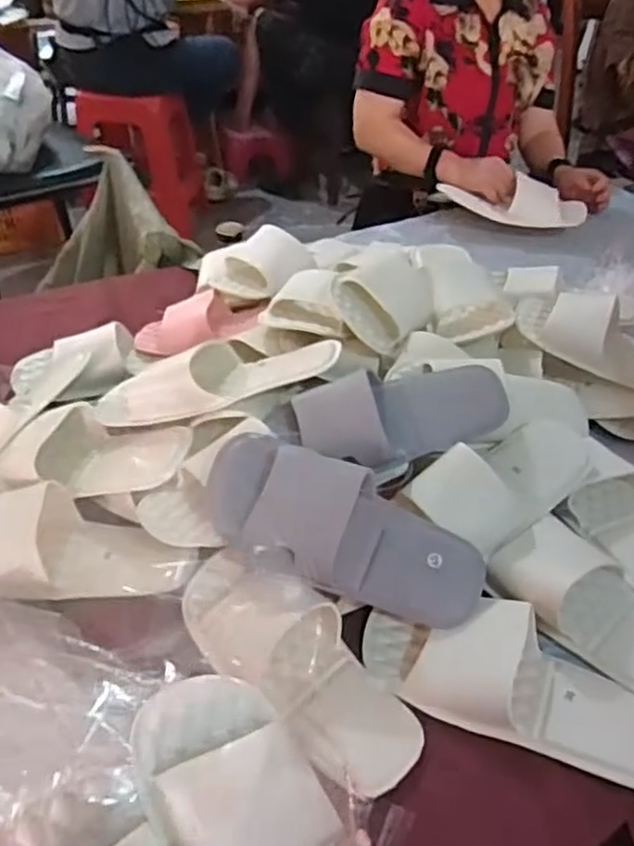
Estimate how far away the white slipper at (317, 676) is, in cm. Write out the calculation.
Edge pixels: (202, 564), (411, 770)
Real span across the view ≈ 24.8 cm
Apparent span = √((411 - 202)² + (770 - 564)²) = 293 px
Focal length ≈ 700 px
Depth = focal length × real span / apparent span = 700 × 24.8 / 293 = 59.2 cm
